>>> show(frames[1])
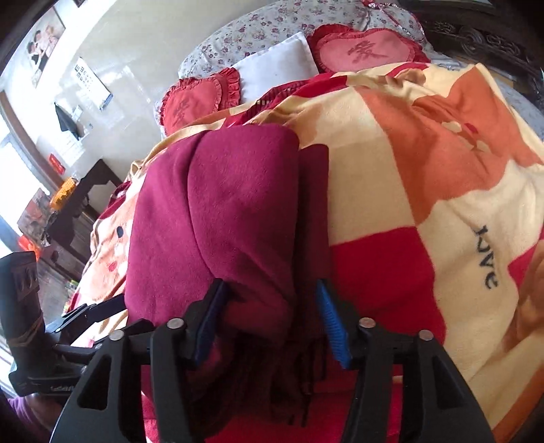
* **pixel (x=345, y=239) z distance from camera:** 14.2 cm
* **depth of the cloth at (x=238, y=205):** 12.5 cm
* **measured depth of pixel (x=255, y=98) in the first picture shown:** 57.9 cm
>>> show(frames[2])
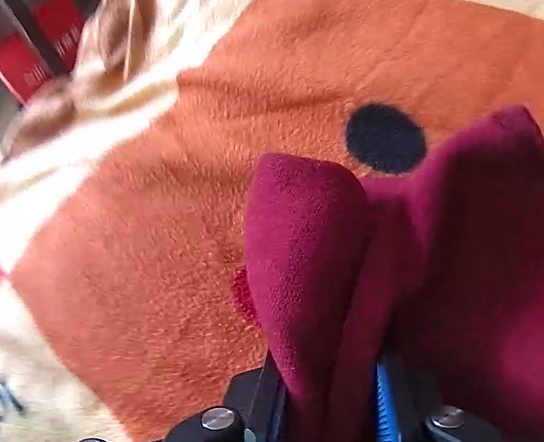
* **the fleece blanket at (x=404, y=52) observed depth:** 16.5 cm
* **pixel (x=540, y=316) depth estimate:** 9.8 cm
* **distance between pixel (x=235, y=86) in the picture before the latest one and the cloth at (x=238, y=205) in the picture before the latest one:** 66.2 cm
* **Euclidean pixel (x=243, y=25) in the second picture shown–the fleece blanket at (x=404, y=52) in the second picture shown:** 9.4 cm
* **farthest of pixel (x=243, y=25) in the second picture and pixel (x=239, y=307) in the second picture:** Pixel (x=243, y=25) in the second picture
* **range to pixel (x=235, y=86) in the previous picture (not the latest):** 58.2 cm
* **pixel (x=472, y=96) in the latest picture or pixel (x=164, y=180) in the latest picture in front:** Pixel (x=472, y=96) in the latest picture
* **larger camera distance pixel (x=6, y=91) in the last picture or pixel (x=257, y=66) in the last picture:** Pixel (x=6, y=91) in the last picture
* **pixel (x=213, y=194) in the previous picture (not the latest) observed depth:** 13.3 cm
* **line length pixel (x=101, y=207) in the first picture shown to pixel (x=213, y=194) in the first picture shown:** 246.4 cm
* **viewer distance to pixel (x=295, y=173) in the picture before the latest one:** 13.6 cm
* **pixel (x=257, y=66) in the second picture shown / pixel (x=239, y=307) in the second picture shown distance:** 11.1 cm
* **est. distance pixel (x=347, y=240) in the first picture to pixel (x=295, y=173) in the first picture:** 5.9 cm
